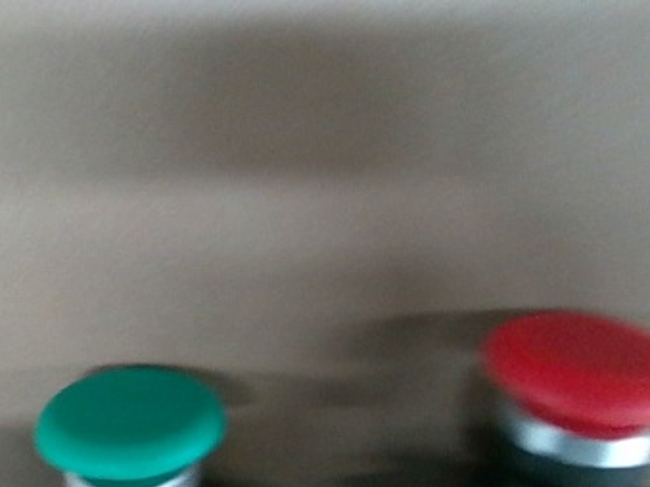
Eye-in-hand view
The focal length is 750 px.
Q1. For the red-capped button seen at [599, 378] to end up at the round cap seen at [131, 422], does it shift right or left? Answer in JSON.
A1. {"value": "left"}

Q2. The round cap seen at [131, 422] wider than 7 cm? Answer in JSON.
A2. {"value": false}

